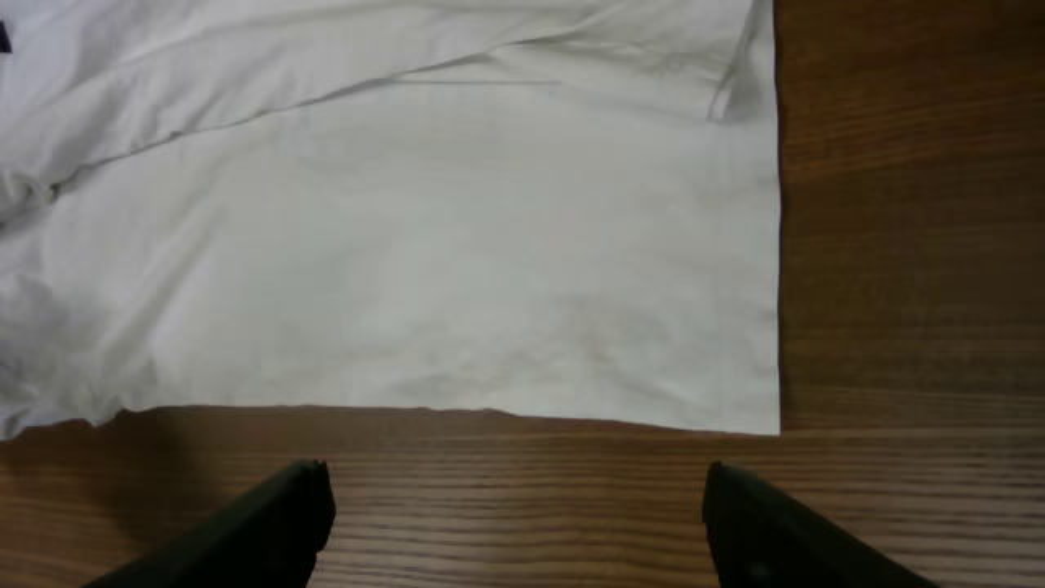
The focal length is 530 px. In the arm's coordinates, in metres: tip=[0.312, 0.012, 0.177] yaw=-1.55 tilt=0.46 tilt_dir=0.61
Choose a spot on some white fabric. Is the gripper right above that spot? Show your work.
White fabric: pixel (444, 221)
Going straight down, the gripper lands at: (615, 342)
Error right in the image ≈ -0.098 m
Error up in the image ≈ 0.065 m
Image right, in the arm's axes = (cos(yaw), sin(yaw)) = (cos(-1.55), sin(-1.55)) = (0.021, -1.000)
Image up, in the arm's axes = (-sin(yaw), cos(yaw)) = (1.000, 0.021)
Move = error right × image right + error up × image up = -0.098 × (0.021, -1.000) + 0.065 × (1.000, 0.021) = (0.063, 0.099) m
Goal = tip + move = (0.312, 0.012) + (0.063, 0.099) = (0.375, 0.111) m
Distance to move = √(0.063² + 0.099²) = 0.117 m
Lined up (within 0.02 m)? 0.117 ≥ 0.02, so no
